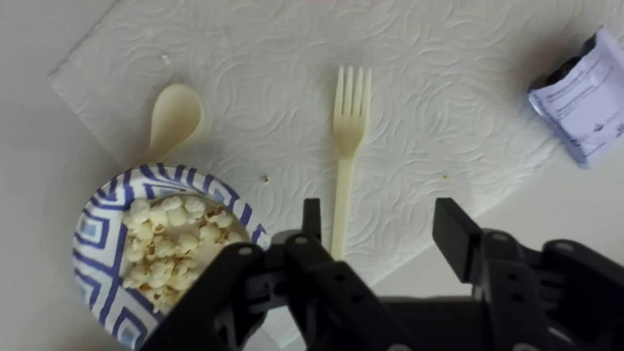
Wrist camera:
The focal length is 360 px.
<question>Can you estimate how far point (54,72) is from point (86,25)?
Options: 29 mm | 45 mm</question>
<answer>45 mm</answer>
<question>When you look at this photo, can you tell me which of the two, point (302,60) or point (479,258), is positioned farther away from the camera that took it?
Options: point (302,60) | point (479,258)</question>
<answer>point (302,60)</answer>
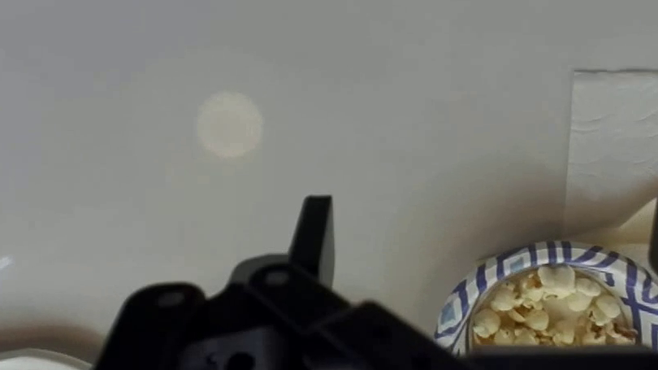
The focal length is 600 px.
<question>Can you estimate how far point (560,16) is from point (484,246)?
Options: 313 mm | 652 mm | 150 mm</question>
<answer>150 mm</answer>
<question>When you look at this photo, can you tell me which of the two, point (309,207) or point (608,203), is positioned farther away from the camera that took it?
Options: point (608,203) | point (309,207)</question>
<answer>point (608,203)</answer>
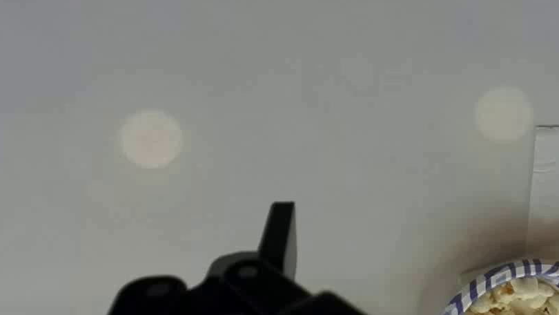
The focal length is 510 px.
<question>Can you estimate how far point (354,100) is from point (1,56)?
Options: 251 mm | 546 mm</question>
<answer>251 mm</answer>
